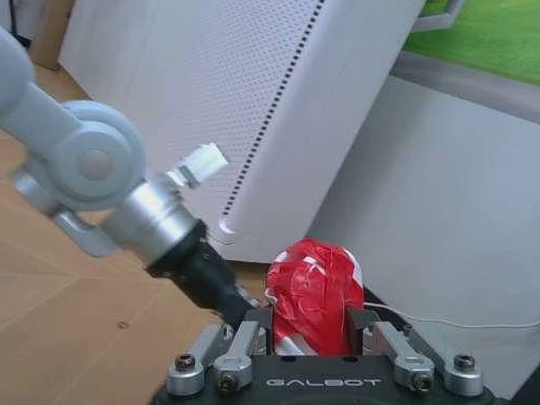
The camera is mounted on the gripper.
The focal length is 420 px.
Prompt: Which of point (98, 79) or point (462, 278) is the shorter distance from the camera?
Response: Point (462, 278)

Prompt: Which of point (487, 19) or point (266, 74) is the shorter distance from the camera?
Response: Point (266, 74)

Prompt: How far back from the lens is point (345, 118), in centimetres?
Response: 105.4 centimeters

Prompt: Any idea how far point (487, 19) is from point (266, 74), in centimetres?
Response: 68.2 centimeters

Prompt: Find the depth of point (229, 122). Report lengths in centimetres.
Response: 105.2 centimeters

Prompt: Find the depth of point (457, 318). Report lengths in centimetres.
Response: 106.5 centimeters

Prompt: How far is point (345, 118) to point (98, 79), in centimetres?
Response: 139.7 centimeters

